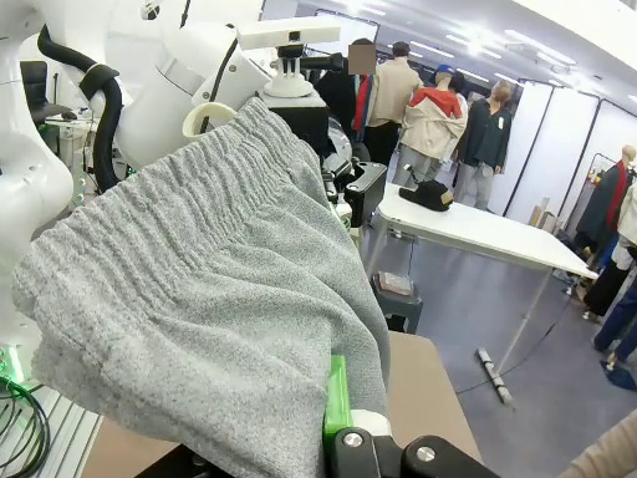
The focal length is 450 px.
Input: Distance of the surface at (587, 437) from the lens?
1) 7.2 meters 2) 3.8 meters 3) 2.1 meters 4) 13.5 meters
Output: 3
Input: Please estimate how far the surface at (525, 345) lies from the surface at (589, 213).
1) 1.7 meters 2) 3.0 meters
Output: 1
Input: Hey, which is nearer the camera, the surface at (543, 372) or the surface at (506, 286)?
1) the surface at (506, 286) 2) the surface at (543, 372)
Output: 2
